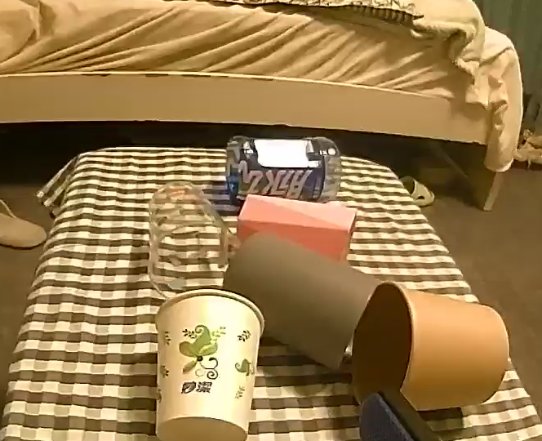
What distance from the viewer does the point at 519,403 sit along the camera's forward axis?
0.36 m

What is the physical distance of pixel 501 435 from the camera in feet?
1.08

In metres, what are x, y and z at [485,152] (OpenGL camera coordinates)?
(0.778, 0.244, -1.678)

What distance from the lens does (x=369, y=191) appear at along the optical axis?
1.959 ft

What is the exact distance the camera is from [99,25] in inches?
46.36

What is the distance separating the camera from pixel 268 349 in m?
0.37

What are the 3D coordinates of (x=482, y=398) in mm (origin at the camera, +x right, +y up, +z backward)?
(154, -119, -317)

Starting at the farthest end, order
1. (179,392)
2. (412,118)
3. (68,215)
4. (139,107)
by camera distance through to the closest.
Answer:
(412,118), (139,107), (68,215), (179,392)

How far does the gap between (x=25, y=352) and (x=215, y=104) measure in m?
1.10

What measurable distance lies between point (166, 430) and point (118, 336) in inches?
4.20

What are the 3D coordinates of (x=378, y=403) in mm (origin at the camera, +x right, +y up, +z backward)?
(26, -41, -109)

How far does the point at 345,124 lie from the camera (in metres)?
1.45

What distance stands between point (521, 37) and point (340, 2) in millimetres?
2505

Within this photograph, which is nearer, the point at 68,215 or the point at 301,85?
the point at 68,215

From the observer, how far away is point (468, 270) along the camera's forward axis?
1.42 m

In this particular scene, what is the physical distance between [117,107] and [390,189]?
0.91 m

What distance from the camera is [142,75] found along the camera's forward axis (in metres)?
1.25

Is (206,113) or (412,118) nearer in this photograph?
(206,113)

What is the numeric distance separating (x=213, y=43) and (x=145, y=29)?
180 millimetres

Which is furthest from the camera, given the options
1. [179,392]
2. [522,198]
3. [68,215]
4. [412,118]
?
[522,198]

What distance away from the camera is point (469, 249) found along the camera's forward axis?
152.2 cm

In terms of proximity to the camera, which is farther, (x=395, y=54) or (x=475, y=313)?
(x=395, y=54)

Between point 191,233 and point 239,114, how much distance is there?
946 millimetres
